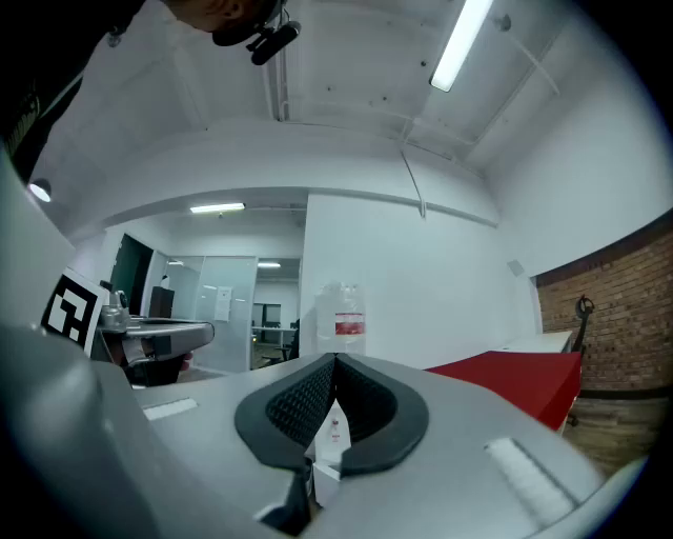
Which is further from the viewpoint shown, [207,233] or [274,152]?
[207,233]

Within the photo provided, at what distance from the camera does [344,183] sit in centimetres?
114.6

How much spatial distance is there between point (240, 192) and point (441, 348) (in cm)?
204.7

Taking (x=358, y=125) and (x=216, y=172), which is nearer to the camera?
(x=216, y=172)

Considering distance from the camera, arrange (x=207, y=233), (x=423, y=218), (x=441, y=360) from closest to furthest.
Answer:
(x=441, y=360)
(x=423, y=218)
(x=207, y=233)

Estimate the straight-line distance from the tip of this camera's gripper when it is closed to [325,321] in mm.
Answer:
729

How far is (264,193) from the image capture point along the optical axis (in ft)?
3.796

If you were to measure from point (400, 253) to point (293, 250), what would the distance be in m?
2.228

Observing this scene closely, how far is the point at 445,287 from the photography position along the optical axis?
1.129 meters

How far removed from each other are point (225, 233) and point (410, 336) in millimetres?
3553

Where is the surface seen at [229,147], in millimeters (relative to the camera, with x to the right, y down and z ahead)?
(-1036, -1187, 1129)

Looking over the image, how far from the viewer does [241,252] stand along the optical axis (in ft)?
9.153

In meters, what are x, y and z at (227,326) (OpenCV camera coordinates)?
(-1.926, 0.982, 2.387)

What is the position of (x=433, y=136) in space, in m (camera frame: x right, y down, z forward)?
(1.139, -1.591, 1.370)

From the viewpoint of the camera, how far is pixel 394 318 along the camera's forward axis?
105.1 centimetres

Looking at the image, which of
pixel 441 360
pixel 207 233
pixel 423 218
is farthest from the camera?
pixel 207 233

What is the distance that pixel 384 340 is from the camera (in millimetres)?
1018

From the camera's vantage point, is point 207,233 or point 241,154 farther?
point 207,233

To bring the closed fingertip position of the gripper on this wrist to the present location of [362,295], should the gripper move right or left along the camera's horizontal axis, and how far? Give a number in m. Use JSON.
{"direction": "right", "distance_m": 0.135}

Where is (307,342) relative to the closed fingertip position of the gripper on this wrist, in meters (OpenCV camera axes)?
(-0.185, 0.411, 0.861)

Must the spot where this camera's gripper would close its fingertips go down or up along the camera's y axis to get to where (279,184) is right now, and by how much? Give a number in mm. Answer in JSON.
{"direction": "up", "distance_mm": 716}

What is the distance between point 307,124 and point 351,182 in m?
0.890

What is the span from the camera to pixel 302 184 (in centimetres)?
111.1

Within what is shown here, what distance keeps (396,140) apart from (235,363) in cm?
394.6

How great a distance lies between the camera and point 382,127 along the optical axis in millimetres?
1313

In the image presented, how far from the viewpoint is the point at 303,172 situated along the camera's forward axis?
3.707 feet

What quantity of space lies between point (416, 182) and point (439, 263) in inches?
28.97
